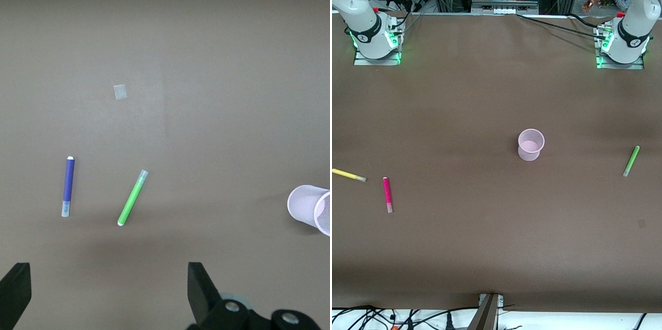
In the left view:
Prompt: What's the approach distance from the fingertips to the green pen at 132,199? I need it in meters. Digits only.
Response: 0.409

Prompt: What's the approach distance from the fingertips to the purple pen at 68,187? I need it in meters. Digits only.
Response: 0.412

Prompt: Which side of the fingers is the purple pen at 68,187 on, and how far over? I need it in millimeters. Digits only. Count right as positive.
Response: -116

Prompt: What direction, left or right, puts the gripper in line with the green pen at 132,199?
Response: right

